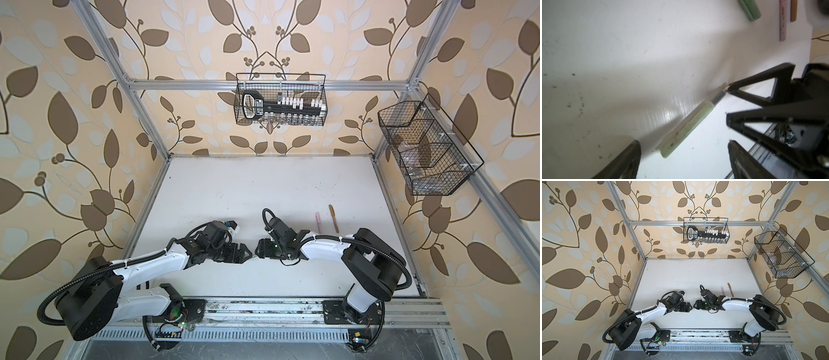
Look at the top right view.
Estimate how far the green cap at pixel (750, 9) sits to the left or right of the gripper tips. In cm, please. Tell me briefly.
Around 10.3 centimetres to the right.
In the wrist image, what vertical offset does the green cap at pixel (750, 9) have from the end effector's pointing axis, in cm? Tell me briefly.
12.2 centimetres up in the tool frame.
How far does the green cap at pixel (750, 9) lie from the point of view of this shot, in cm? Tell me briefly.
15.6 centimetres, roughly.
